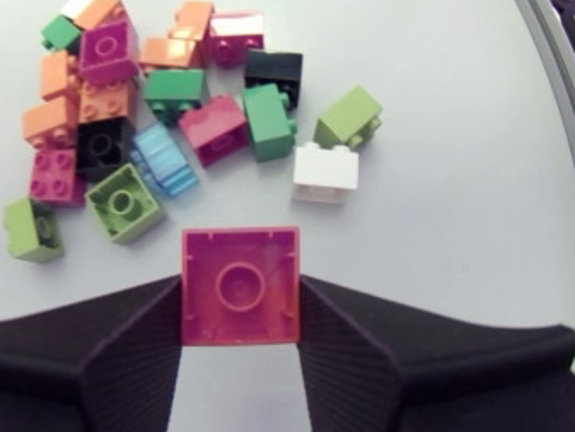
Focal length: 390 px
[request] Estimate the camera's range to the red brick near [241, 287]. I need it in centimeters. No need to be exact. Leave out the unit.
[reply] 10
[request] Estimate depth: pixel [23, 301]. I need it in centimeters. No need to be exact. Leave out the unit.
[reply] 20
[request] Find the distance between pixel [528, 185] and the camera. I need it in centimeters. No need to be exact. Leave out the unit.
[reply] 23
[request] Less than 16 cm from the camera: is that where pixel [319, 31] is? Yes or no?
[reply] No
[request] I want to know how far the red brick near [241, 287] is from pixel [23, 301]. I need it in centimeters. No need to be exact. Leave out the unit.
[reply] 18
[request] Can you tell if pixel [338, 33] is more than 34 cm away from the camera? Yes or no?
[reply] No
